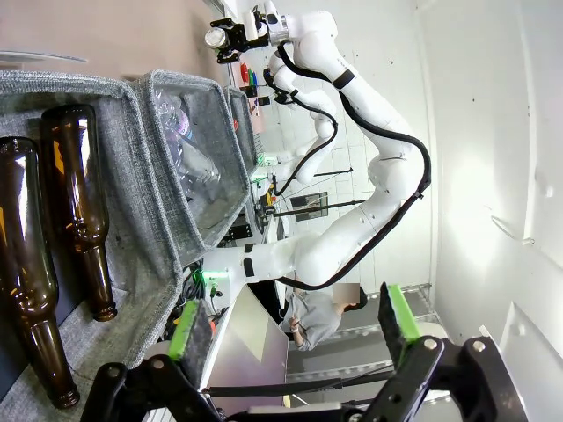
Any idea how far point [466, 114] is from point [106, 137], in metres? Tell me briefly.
The straight-line distance between point [466, 114] and point [106, 137] is 3.095 metres.
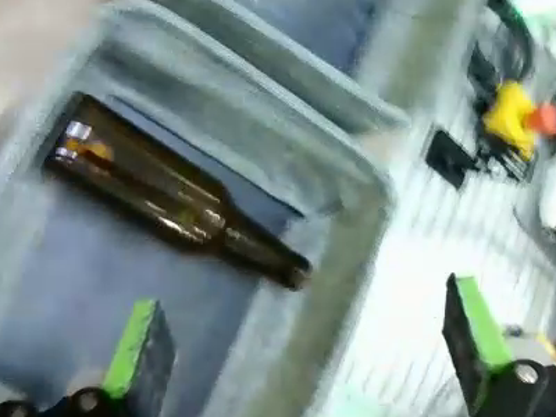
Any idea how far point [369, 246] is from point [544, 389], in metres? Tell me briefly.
The straight-line distance between point [369, 246] and point [544, 389] is 0.246 metres.
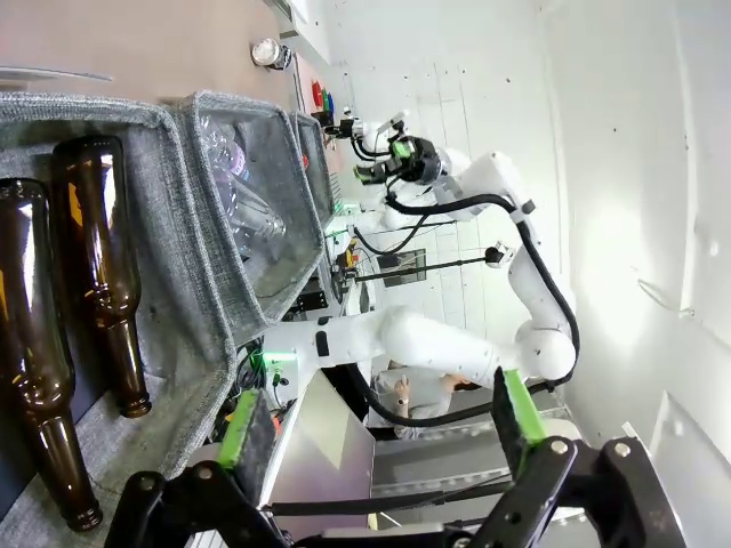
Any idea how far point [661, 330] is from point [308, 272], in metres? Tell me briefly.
The straight-line distance between point [661, 330] and point [308, 272] is 2.638 metres.
